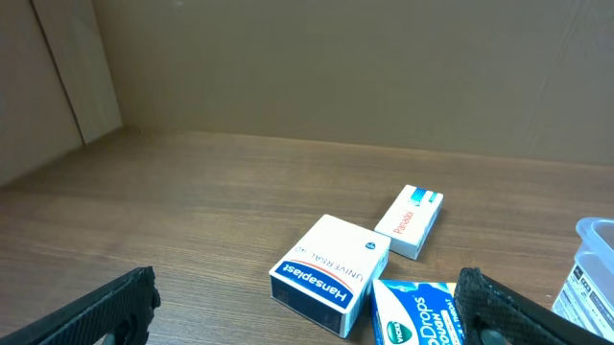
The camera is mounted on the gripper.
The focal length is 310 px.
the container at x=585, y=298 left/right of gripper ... Right
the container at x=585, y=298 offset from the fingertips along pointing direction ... 9.3 cm
